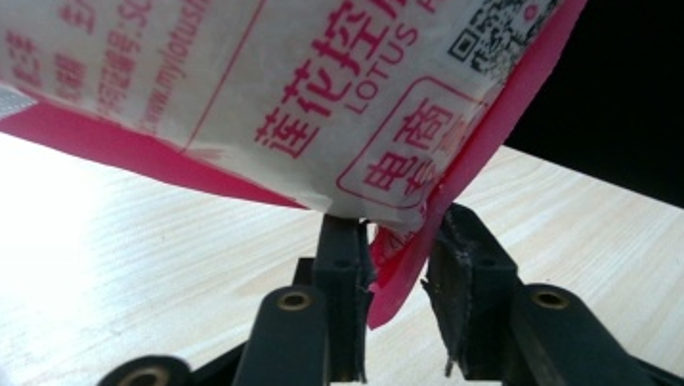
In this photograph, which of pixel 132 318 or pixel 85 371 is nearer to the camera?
pixel 85 371

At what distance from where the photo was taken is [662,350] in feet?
0.553

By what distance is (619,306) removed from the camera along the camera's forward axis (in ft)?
0.627

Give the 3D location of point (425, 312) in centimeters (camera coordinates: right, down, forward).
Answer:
(3.9, 5.6, 19.2)

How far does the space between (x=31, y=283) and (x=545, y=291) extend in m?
0.242

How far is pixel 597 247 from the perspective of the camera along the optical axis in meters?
0.232

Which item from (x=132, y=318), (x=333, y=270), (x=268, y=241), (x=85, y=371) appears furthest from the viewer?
(x=268, y=241)

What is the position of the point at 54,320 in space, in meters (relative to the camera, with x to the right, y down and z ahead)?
(-0.131, 0.058, 0.192)

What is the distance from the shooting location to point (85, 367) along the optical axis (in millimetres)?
169

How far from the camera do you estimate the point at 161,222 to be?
0.857ft

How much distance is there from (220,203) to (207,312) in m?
0.100

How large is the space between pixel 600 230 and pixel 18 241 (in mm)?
348

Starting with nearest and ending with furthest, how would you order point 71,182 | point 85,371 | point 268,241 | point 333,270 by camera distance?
point 333,270, point 85,371, point 268,241, point 71,182

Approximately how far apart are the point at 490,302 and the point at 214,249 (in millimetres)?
191

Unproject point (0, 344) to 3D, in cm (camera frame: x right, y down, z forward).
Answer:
(-14.5, 6.5, 18.0)

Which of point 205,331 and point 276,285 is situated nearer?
point 205,331

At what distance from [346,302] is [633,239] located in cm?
23.9

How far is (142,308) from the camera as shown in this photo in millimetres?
197

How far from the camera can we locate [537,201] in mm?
278

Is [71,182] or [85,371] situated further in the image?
[71,182]

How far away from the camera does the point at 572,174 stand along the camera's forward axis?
12.32 inches

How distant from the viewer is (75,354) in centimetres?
17.5
